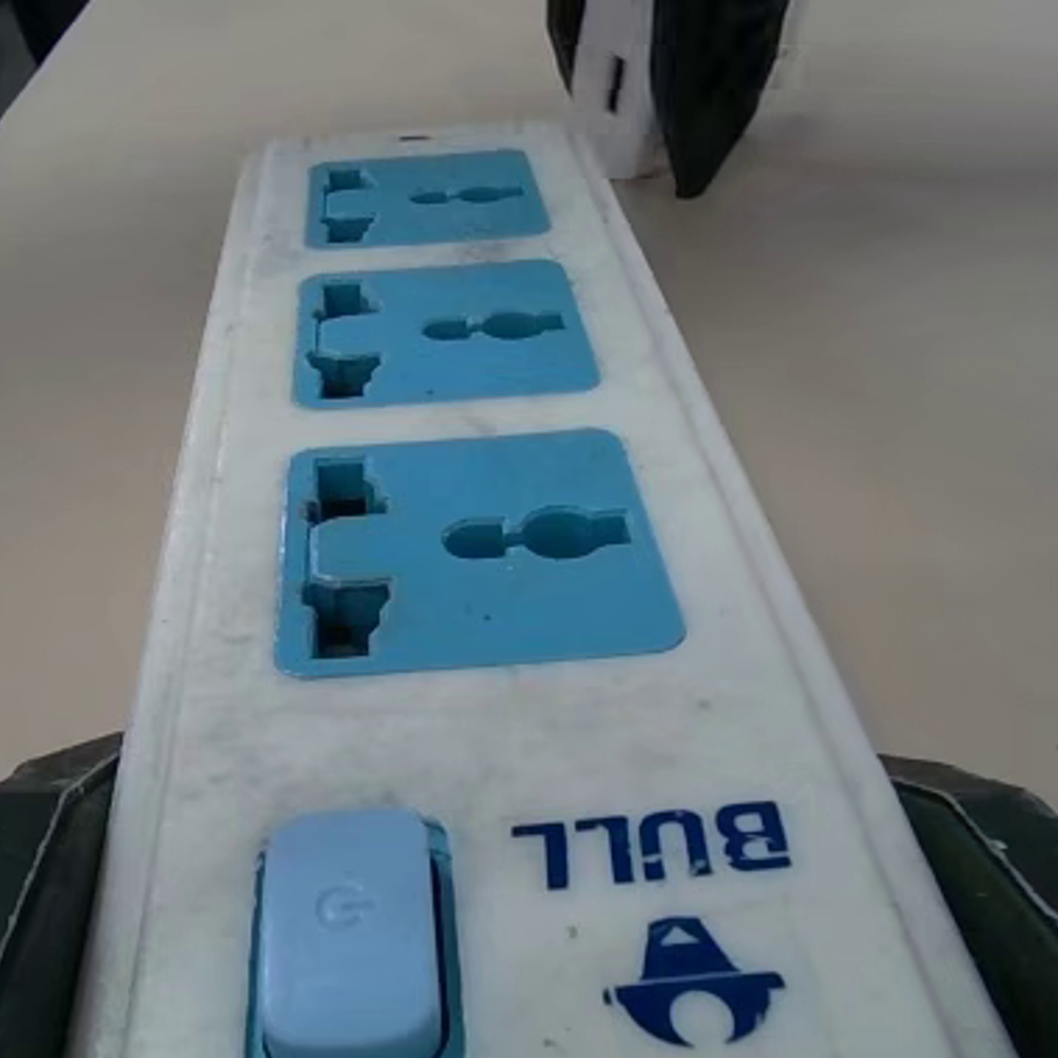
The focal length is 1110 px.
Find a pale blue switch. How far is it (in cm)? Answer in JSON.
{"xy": [347, 942], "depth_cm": 6.4}
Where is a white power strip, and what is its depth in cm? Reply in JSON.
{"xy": [462, 699], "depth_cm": 8.0}
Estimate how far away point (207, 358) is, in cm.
12.6
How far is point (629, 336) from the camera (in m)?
0.12
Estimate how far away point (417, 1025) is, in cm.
6.1
